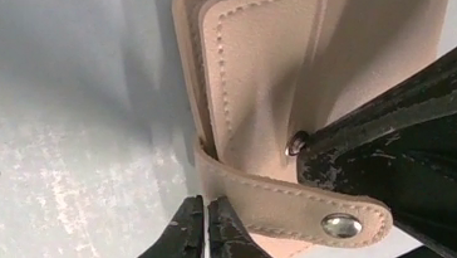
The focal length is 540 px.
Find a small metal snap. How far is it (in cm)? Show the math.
Location: (342, 227)
Edge pixels: (321, 223), (361, 228)
Size in the image = √((361 − 321)² + (228 − 223)²) = 40 px
Real size ≈ 1.0 cm
Distance from the camera = focal length × real size ÷ size in the image = 540 × 1.0 ÷ 40 = 13.5 cm
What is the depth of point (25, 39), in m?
0.117
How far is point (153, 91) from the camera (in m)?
0.140
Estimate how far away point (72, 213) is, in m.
0.153
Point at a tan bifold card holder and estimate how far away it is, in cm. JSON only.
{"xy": [308, 27], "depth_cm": 12.7}
